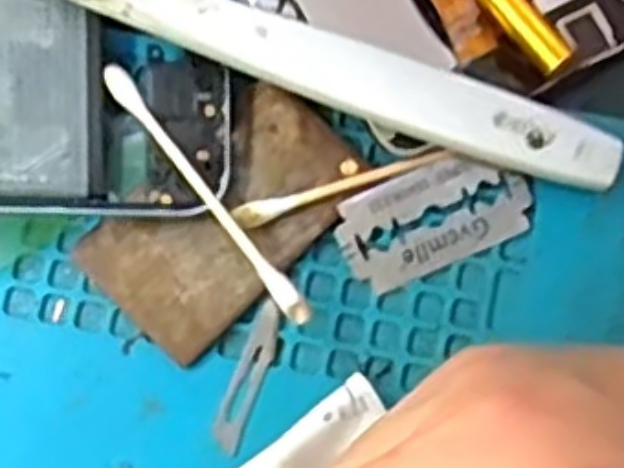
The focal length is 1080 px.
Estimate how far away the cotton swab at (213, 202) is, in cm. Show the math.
Endpoints: (105, 66), (305, 322)
Real size ~ 7.0 cm
Size in the image = sqrt((305 - 105)**2 + (322 - 66)**2) = 325 px
Depth = focal length * real size / size in the image = 1080 * 7.0 / 325 = 23.3 cm
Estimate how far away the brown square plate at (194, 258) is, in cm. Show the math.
Endpoints: (322, 117), (125, 316)
Real size ~ 6.1 cm
Size in the image = sqrt((322 - 125)**2 + (316 - 117)**2) = 280 px
Depth = focal length * real size / size in the image = 1080 * 6.1 / 280 = 23.5 cm
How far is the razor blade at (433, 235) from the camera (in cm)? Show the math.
Endpoints: (345, 260), (526, 181)
Real size ~ 4.3 cm
Size in the image = sqrt((526 - 345)**2 + (260 - 181)**2) = 197 px
Depth = focal length * real size / size in the image = 1080 * 4.3 / 197 = 23.6 cm
